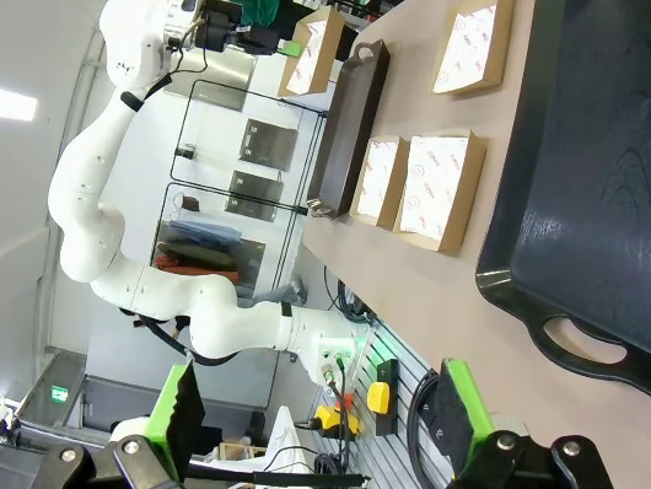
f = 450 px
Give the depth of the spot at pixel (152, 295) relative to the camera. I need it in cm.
About 86.2 centimeters.

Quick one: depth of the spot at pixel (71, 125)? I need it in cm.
About 356.3 centimeters.

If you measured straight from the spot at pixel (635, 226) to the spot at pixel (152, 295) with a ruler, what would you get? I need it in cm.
About 83.6 centimeters.

